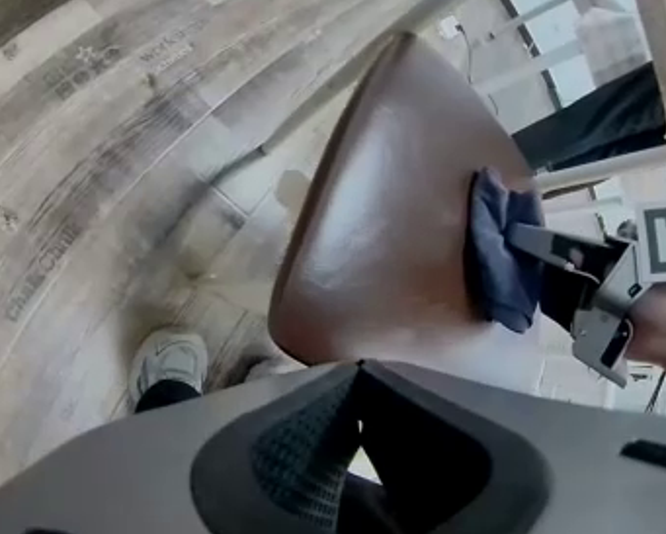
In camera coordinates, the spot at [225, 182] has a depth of fifty-four centimetres.
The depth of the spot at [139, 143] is forty-five centimetres.
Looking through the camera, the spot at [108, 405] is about forty-two centimetres away.
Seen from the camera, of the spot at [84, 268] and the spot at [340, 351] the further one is the spot at [84, 268].
